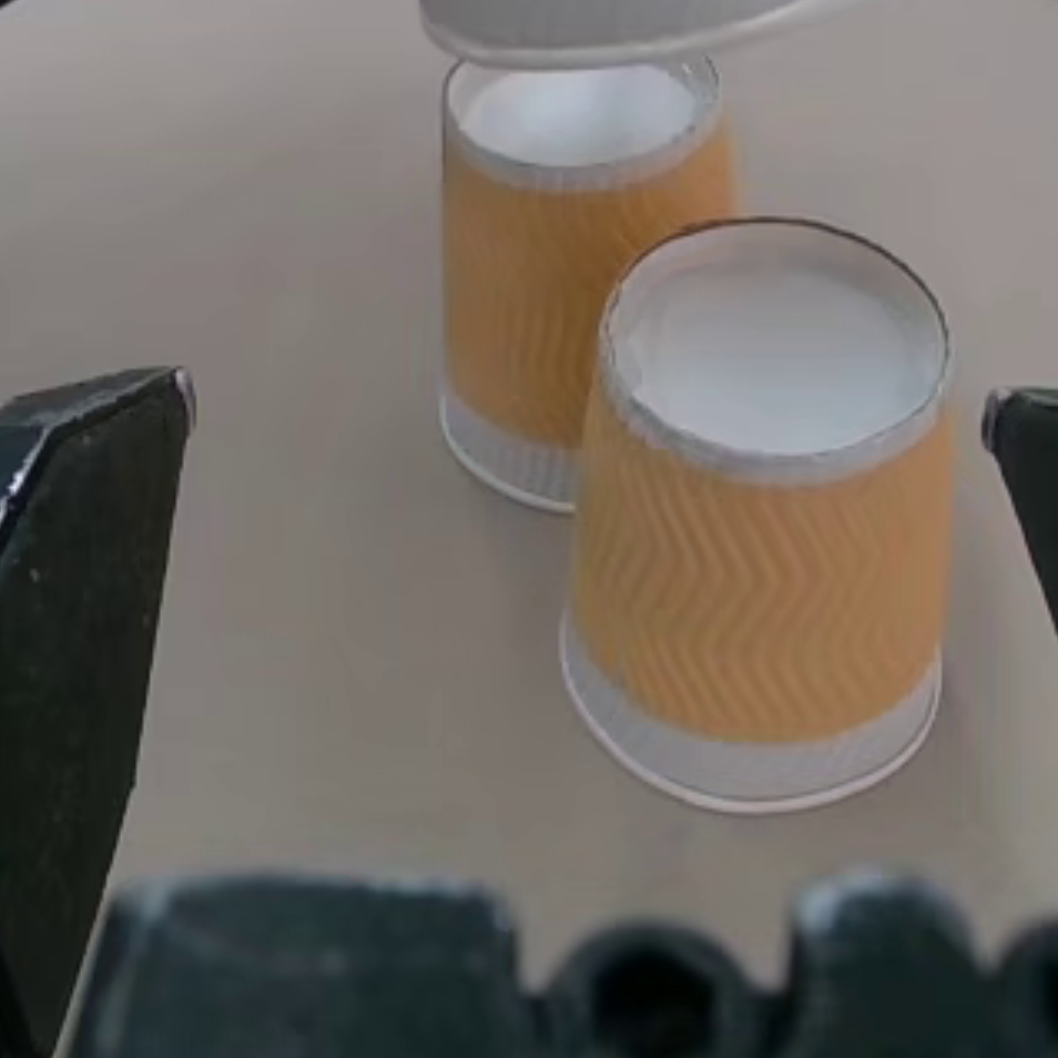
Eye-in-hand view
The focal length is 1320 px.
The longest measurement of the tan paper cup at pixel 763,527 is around 10.2 cm.
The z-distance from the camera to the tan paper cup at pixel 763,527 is 18.2 cm.
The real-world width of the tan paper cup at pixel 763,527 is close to 5.5 cm.
